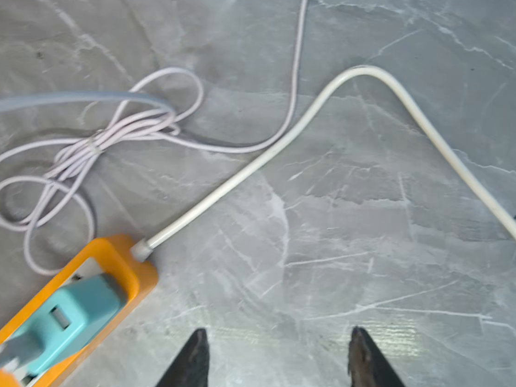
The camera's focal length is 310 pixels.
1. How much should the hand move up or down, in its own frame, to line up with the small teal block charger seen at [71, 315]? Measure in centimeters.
For the arm to point straight at the small teal block charger seen at [71, 315], its up/down shift in the gripper's frame is 5.5 centimeters down.
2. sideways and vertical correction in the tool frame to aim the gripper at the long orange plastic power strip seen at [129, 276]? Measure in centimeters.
Aligning the claw with the long orange plastic power strip seen at [129, 276] in the tool frame takes 10.5 centimeters left and 7.0 centimeters down.
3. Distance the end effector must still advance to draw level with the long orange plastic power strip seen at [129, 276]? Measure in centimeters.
About 9.6 centimeters, forward only.
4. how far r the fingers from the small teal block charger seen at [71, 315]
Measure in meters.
About 0.139 meters from the small teal block charger seen at [71, 315].
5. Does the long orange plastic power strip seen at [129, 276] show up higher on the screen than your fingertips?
Yes.
